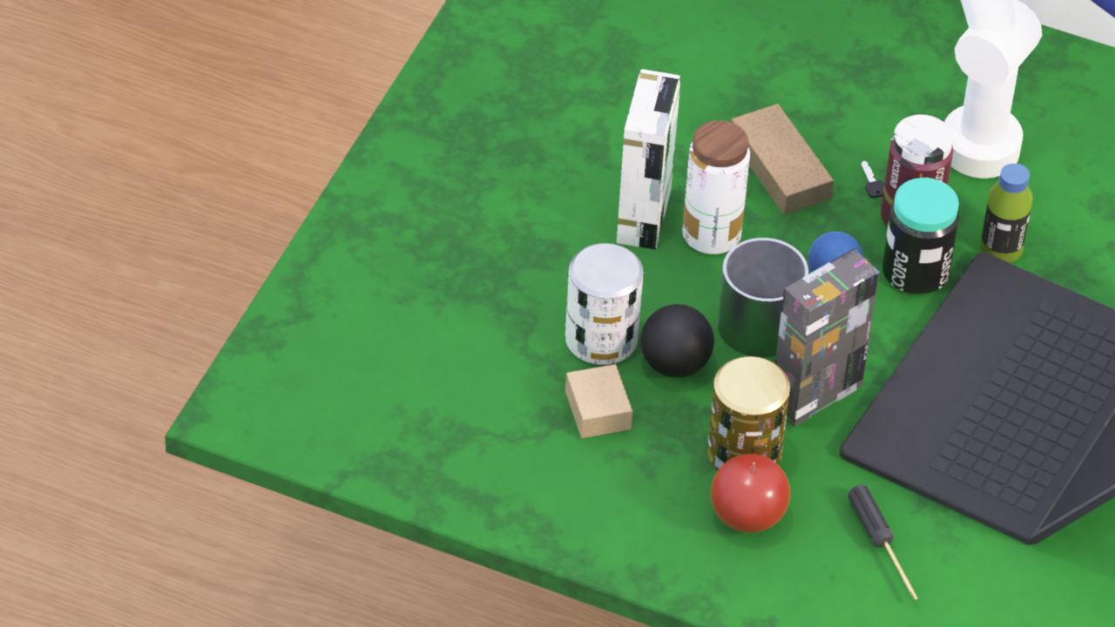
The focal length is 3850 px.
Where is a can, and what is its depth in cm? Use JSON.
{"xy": [604, 304], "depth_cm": 382.8}
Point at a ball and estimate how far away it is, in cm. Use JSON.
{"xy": [677, 340], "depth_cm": 384.1}
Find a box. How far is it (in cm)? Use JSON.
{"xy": [826, 333], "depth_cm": 377.6}
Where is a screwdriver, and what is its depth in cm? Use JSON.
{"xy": [875, 525], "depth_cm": 375.0}
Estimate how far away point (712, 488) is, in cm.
374.7
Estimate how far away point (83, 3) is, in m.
5.28
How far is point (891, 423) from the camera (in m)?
3.85
